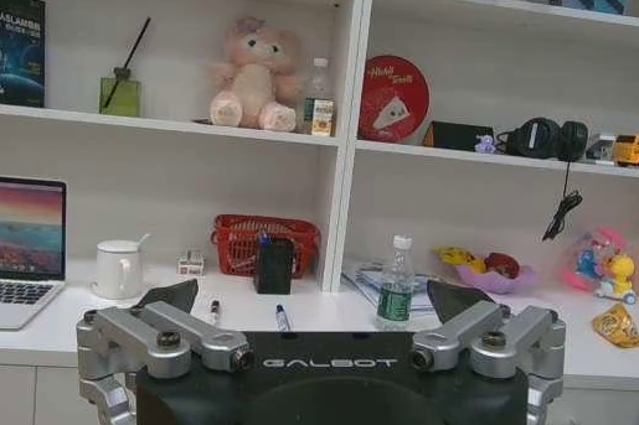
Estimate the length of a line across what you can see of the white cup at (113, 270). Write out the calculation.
Real span: about 8.1 cm
Edges: (97, 270), (142, 270)
Span in pixels = 142 - 97 = 45 px
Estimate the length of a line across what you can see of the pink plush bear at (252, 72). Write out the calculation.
Real span: about 21.0 cm
Edges: (212, 68), (300, 77)
Span in pixels = sqrt((300 - 212)^2 + (77 - 68)^2) = 88 px
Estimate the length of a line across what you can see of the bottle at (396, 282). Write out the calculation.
Real span: about 5.5 cm
Edges: (382, 281), (412, 285)
Span in pixels = sqrt((412 - 382)^2 + (285 - 281)^2) = 30 px
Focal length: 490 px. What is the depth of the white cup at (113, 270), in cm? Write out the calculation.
Distance = focal length * real span / span in pixels = 490 * 8.1 / 45 = 88.2 cm
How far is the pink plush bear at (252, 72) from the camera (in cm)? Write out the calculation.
Distance = focal length * real span / span in pixels = 490 * 21.0 / 88 = 116.9 cm
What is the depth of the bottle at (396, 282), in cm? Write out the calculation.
Distance = focal length * real span / span in pixels = 490 * 5.5 / 30 = 89.8 cm
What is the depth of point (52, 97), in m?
1.205
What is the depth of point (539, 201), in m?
1.371
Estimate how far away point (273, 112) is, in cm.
107.7
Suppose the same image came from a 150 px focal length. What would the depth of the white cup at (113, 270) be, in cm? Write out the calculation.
Distance = focal length * real span / span in pixels = 150 * 8.1 / 45 = 27.0 cm
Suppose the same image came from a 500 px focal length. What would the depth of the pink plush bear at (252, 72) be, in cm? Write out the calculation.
Distance = focal length * real span / span in pixels = 500 * 21.0 / 88 = 119.3 cm
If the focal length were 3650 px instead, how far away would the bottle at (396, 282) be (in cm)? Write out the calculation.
Distance = focal length * real span / span in pixels = 3650 * 5.5 / 30 = 669.2 cm
